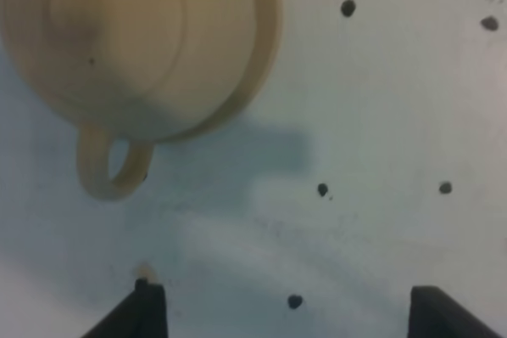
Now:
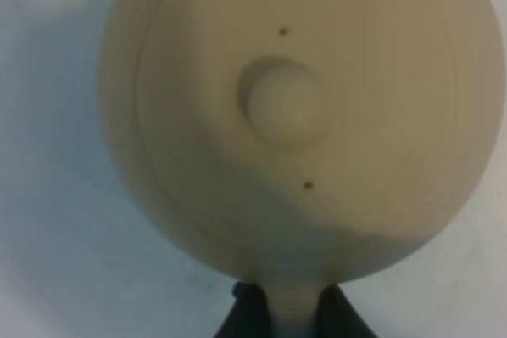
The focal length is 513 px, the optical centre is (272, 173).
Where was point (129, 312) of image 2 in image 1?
[64, 226]
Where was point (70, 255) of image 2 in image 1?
[3, 196]
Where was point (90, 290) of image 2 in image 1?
[28, 218]
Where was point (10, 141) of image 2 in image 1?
out of view
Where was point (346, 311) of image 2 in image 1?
on the gripper
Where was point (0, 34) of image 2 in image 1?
out of view
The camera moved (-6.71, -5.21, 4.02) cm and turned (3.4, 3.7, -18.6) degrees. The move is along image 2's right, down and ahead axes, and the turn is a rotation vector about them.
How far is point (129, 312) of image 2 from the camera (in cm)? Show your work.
Same point in image 1: (64, 226)
Lens distortion: small
Corrected for the turn = (64, 226) rotated by (-3.4, -3.7, 18.6) degrees = (13, 181)
Parallax in y = 181 - 312 = -131 px
Pixels from centre = 181 - 173 = 8 px
Depth = (focal length × move down - pixels from centre × move ahead) / parallax = (513 × (-5.21) - 8 × 4.02) / (-131) = (-2672.73 - 32.16) / (-131) = -2704.89 / (-131) = 20.6 cm
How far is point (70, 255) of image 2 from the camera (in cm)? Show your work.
Same point in image 1: (3, 196)
Lens distortion: small
Corrected for the turn = (3, 196) rotated by (-3.4, -3.7, 18.6) degrees = (-38, 132)
Parallax in y = 132 - 255 = -123 px
Pixels from centre = 132 - 173 = -41 px
Depth = (focal length × move down - pixels from centre × move ahead) / parallax = (513 × (-5.21) - (-41) × 4.02) / (-123) = (-2672.73 - (-164.82)) / (-123) = -2507.91 / (-123) = 20.4 cm
